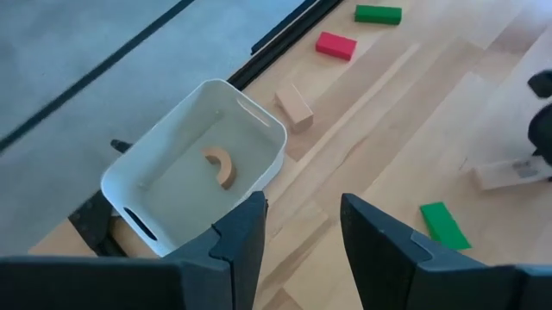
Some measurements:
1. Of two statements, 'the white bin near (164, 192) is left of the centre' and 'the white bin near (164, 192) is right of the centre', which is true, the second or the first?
the first
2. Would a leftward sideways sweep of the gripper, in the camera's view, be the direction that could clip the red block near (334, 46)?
no
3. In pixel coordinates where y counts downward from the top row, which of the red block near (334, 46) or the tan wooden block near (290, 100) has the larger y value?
the tan wooden block
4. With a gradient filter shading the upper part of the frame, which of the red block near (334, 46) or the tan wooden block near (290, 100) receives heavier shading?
the red block
